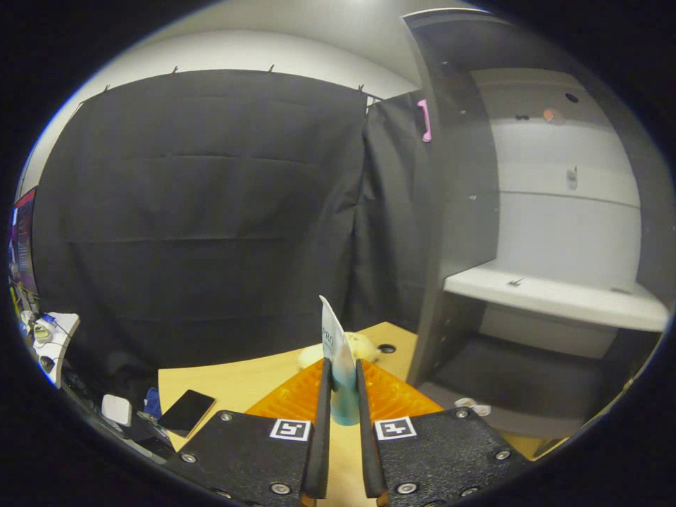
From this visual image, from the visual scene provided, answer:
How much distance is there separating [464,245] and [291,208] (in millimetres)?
789

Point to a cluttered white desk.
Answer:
(53, 337)

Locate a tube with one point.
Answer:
(336, 351)

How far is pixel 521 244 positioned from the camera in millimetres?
351

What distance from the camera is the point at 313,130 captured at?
97.1 cm

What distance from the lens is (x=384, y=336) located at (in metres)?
0.640

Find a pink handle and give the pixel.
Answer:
[425, 119]

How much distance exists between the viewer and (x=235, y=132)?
79.5cm

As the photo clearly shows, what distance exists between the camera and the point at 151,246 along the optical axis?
2.172ft

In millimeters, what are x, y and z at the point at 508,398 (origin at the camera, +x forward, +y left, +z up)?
(236, -295, -287)

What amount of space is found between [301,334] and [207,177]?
34.67 inches

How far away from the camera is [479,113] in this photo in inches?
12.21

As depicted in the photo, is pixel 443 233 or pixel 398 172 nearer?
pixel 443 233

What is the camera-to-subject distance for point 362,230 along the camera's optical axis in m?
1.076

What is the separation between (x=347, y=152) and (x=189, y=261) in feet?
3.035

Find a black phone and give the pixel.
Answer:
[186,410]

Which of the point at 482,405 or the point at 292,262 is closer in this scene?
the point at 482,405

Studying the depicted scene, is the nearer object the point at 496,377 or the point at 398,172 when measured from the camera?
the point at 496,377

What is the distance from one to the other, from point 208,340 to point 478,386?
0.952 m

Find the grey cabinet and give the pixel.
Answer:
(655,211)

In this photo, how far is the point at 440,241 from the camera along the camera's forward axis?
0.786 feet

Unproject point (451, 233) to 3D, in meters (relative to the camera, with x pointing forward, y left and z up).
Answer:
(0.250, -0.134, 0.028)

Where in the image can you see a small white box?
(117, 409)
